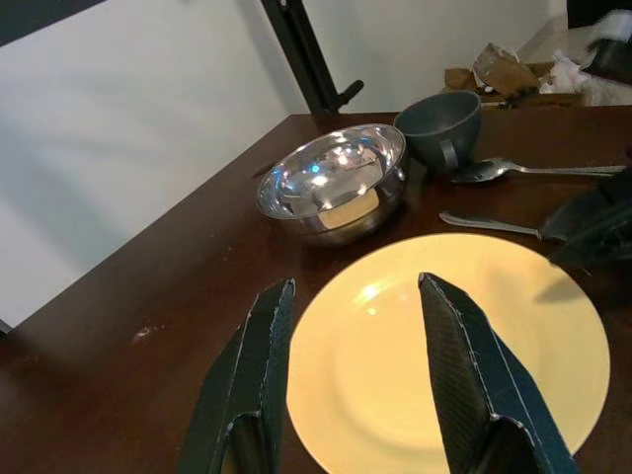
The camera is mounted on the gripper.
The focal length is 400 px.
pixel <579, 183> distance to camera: 34.4 cm
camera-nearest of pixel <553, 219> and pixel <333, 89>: pixel <553, 219>
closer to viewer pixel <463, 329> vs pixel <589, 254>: pixel <463, 329>
